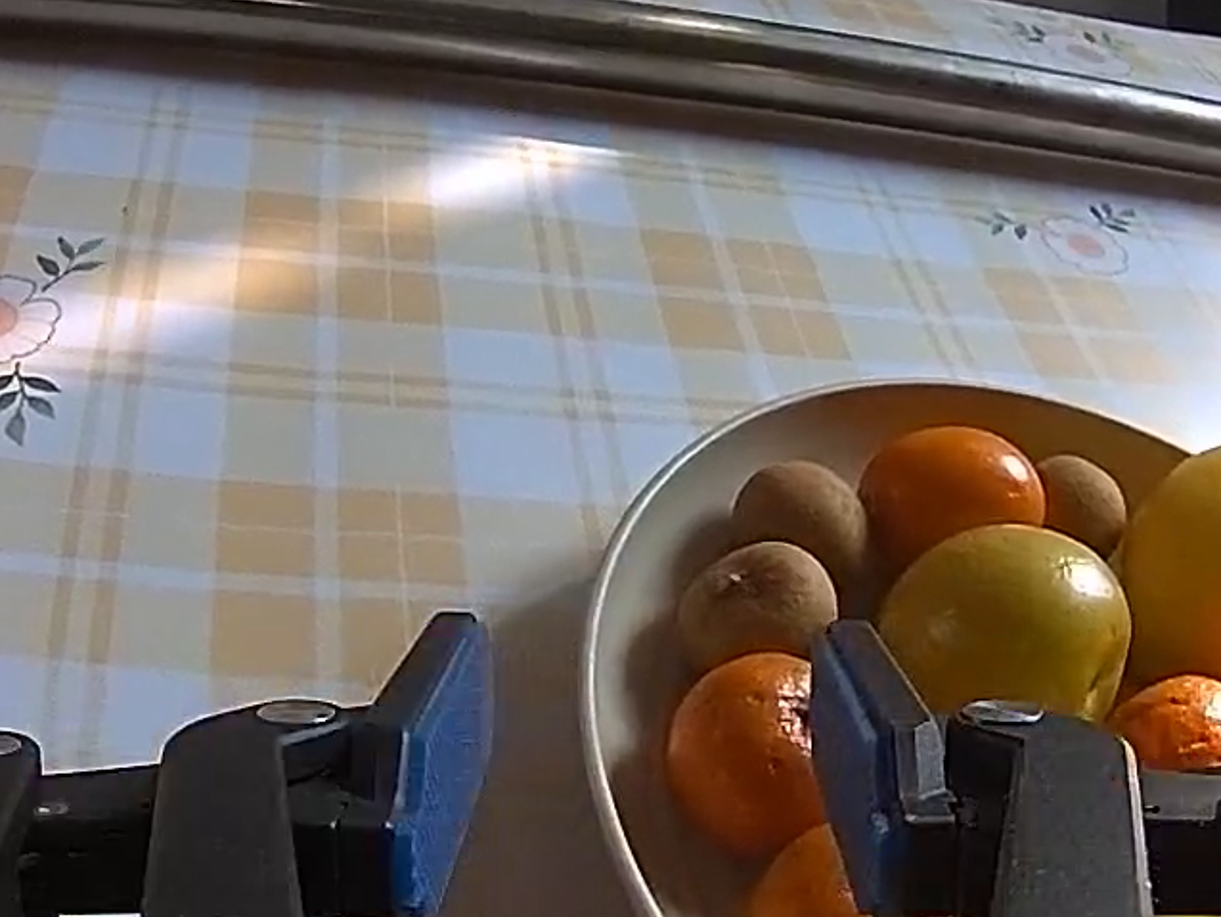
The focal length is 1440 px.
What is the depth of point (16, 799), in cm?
8.9
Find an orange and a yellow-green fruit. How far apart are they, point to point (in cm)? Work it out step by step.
Orange: pixel (739, 730), depth: about 22.4 cm
Yellow-green fruit: pixel (1005, 607), depth: about 23.8 cm
Gap in the image plane: about 5.0 cm
Depth gap = 23.8 - 22.4 = 1.4 cm
Total distance = sqrt(gap in the image plane^2 + depth gap^2) = sqrt(5.0^2 + 1.4^2) = 5.2 cm
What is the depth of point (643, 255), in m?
0.377
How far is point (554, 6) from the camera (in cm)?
42.1
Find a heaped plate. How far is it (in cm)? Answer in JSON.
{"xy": [622, 730], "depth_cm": 23.6}
